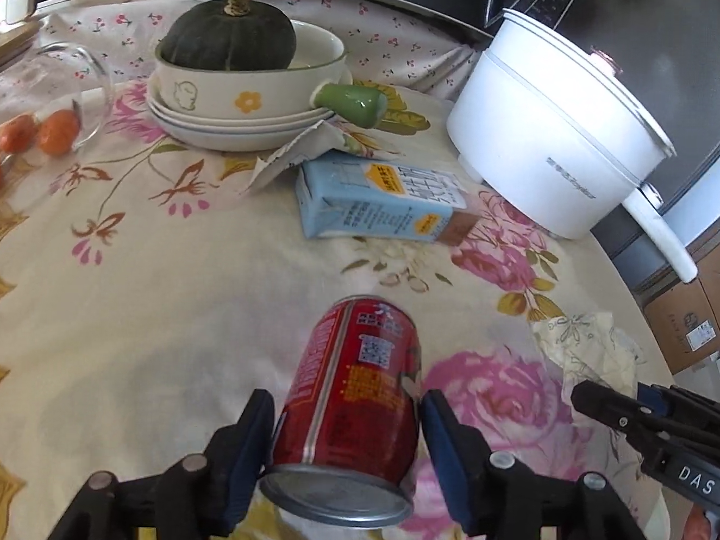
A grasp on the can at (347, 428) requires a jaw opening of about 4cm.
